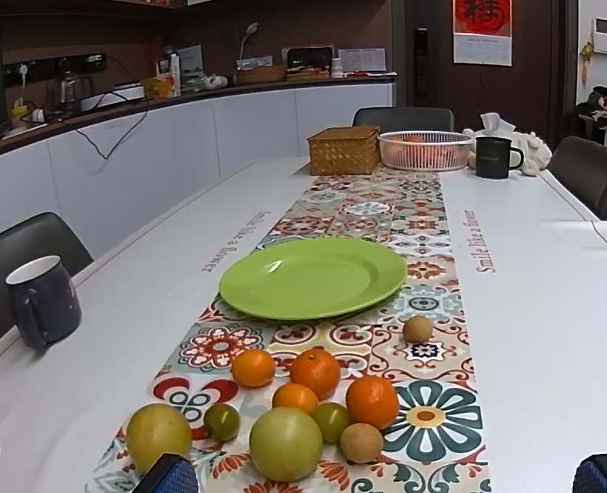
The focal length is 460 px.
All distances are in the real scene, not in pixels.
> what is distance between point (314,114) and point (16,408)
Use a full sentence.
The real-world distance between point (314,114) and point (16,408) is approximately 2.00 meters.
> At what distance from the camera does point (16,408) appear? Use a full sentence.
As far as I can tell, point (16,408) is 0.38 meters from the camera.
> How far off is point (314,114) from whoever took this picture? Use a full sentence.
Point (314,114) is at a depth of 2.18 meters.
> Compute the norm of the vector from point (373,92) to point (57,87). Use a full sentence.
The Euclidean distance from point (373,92) to point (57,87) measures 1.43 meters.
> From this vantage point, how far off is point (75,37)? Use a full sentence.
As far as I can tell, point (75,37) is 1.74 meters from the camera.
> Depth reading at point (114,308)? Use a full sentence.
Measured from the camera, point (114,308) is 0.56 meters away.
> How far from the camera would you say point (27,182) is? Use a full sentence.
Measured from the camera, point (27,182) is 1.12 meters away.
